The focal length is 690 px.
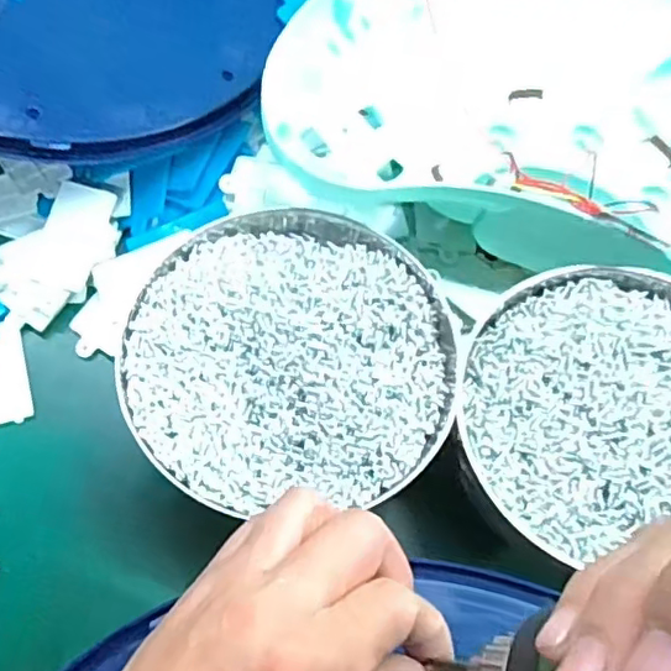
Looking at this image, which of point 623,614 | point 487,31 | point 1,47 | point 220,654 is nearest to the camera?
point 623,614

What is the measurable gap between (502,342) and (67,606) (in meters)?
0.243

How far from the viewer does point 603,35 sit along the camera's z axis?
454mm

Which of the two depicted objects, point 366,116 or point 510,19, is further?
point 510,19

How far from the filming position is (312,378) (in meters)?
0.311

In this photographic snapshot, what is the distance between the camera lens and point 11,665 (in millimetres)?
295

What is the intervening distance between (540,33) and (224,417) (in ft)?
0.984

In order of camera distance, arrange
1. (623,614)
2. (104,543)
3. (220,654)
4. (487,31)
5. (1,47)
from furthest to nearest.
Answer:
1. (487,31)
2. (1,47)
3. (104,543)
4. (220,654)
5. (623,614)

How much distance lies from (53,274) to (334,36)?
0.196 metres

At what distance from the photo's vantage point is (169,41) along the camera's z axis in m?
0.393

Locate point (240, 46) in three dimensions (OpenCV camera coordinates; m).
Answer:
(-0.056, -0.156, 0.406)

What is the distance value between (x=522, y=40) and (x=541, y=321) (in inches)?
7.61

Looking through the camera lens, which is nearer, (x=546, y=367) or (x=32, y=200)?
(x=546, y=367)

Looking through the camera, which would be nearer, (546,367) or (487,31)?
(546,367)

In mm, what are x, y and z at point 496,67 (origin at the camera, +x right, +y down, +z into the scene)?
(86, -146, 430)

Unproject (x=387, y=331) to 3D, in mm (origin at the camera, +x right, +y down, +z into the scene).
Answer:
(22, 1, 327)

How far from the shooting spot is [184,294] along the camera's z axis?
31.9 cm

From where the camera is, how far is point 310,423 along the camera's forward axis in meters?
0.307

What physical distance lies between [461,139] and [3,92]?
237mm

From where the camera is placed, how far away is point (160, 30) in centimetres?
39.3

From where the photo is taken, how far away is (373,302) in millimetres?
329

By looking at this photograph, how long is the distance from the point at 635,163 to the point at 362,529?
0.287m

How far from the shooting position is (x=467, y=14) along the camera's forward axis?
0.431m
